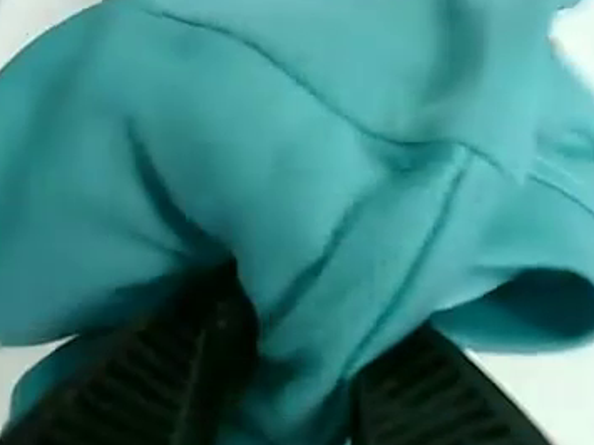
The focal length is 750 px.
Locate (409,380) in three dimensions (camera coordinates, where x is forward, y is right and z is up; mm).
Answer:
(105, 15, -22)

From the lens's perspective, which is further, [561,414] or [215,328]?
[561,414]

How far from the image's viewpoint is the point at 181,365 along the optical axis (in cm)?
10.7

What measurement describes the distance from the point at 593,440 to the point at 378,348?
0.194 metres

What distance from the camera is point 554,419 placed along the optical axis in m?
0.276

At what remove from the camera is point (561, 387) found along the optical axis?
10.85 inches

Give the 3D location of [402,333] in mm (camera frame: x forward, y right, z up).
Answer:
(112, 16, -16)

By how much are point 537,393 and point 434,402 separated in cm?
19.5

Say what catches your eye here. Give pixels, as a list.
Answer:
- teal shirt (291,153)

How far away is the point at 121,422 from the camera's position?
3.75 inches

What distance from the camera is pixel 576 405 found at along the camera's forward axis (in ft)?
0.898

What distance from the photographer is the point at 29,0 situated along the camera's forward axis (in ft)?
1.158

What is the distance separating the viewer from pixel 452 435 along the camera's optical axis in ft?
0.308

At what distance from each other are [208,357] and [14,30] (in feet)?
0.964

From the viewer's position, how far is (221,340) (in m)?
0.115

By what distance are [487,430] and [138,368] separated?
46mm
